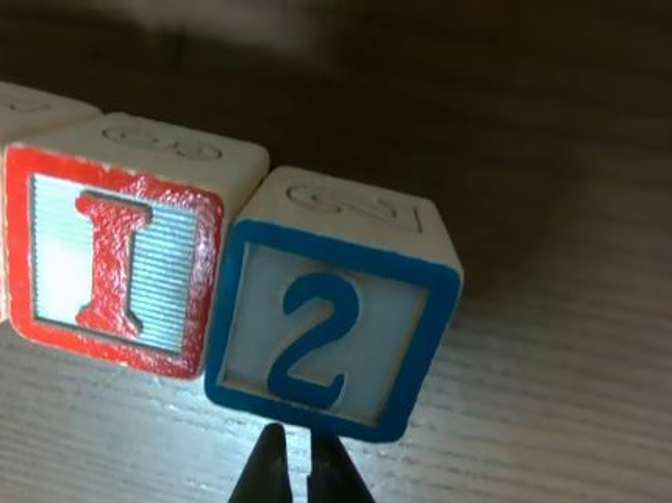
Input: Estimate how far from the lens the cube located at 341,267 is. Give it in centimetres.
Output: 6 cm
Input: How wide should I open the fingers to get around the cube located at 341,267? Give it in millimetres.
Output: 29 mm
